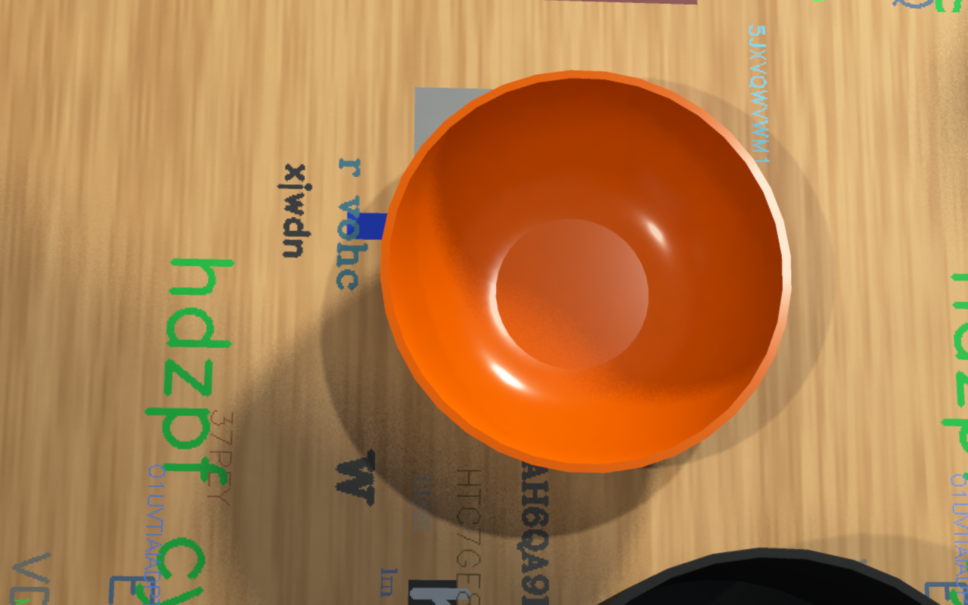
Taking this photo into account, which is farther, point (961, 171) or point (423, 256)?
point (961, 171)

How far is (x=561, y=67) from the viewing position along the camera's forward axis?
2.122 feet

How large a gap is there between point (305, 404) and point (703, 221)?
0.525ft

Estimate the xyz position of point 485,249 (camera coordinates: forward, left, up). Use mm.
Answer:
(625, -1, 20)

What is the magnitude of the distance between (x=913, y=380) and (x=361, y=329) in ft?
0.679

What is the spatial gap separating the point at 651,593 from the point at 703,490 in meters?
0.043

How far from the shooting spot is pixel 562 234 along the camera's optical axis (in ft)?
2.063

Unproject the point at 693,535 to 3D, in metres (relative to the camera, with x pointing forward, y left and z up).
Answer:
(0.613, -0.076, -0.084)

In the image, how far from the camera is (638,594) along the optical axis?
20.17 inches

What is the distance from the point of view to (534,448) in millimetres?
580

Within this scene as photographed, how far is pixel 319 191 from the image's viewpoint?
0.630 m

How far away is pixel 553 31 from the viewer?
2.131 feet

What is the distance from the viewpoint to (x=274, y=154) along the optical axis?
63.2 centimetres

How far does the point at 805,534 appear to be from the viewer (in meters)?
0.615

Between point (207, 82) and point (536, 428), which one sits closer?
point (536, 428)

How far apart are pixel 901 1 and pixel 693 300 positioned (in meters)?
0.151
